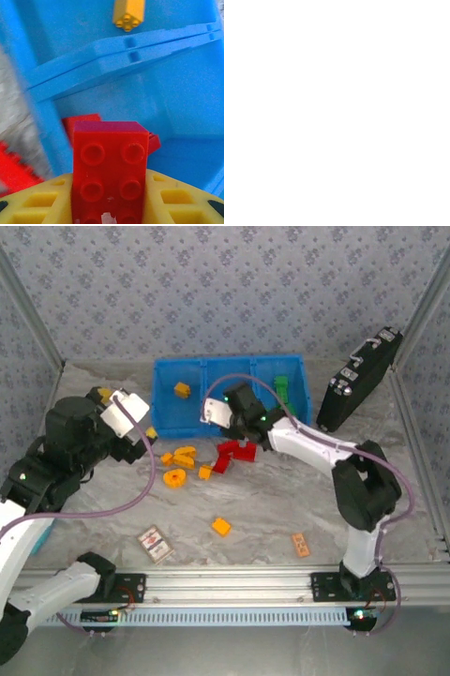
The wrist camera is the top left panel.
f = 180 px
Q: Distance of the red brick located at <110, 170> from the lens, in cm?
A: 7.5 cm
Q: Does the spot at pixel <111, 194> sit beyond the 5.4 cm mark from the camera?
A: Yes
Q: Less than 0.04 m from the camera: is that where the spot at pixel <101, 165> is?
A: No
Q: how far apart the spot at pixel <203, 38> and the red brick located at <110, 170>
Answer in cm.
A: 19.3 cm
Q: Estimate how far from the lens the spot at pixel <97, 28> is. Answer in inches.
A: 10.0 in
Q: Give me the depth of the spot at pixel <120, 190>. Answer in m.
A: 0.075 m
